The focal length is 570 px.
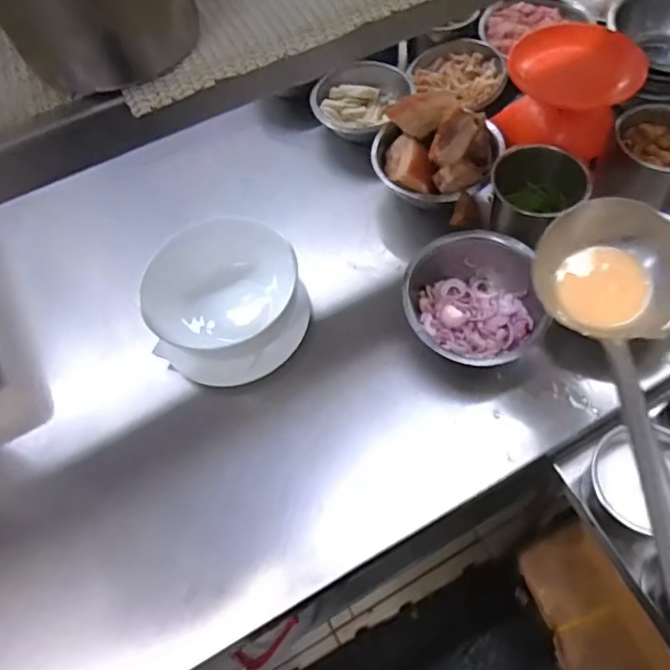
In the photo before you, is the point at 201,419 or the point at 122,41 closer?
the point at 122,41

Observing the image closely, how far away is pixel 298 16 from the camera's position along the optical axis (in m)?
0.375

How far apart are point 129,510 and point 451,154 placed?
0.595 metres

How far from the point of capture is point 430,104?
0.729m

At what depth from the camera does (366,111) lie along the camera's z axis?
882mm

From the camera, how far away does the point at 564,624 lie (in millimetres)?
896

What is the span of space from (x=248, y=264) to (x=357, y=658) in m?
1.003

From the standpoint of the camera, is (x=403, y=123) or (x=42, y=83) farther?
(x=403, y=123)

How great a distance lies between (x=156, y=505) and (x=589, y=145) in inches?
28.74

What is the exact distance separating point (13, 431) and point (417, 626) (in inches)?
38.44

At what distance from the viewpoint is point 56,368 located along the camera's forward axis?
0.771 meters

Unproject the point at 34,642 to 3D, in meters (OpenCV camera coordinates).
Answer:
(-0.323, 0.334, 0.654)

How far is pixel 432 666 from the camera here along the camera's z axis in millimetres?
1252

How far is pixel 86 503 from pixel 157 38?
0.542 meters

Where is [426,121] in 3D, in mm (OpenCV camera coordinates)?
(123, -280, 736)

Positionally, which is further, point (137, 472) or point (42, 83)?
point (137, 472)

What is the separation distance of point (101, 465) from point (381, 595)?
868 mm

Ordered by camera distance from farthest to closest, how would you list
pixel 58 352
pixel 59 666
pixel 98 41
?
pixel 58 352 → pixel 59 666 → pixel 98 41

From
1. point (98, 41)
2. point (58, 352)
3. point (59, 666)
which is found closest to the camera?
point (98, 41)

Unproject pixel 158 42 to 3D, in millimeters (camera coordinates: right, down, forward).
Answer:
(-101, -170, 339)

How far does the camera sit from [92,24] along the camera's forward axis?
326 mm

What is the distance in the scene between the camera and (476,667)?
1.232 meters

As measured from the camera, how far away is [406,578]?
4.355 feet
